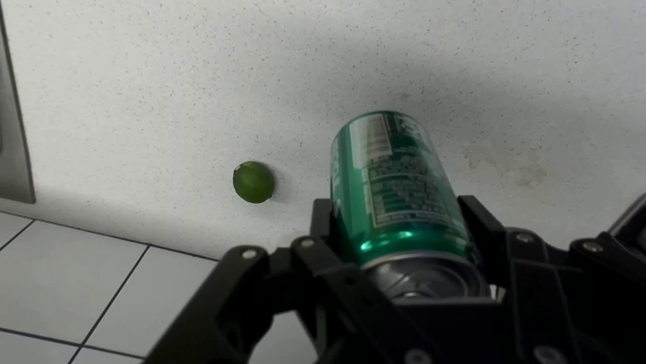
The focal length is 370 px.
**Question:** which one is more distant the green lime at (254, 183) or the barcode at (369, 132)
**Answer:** The green lime sits farther back.

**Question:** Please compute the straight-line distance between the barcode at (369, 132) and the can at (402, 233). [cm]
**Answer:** Estimated: 6.5 cm.

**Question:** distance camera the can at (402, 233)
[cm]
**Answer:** I'd say 12.4 cm.

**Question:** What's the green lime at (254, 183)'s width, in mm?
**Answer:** Around 60 mm, I'd say.

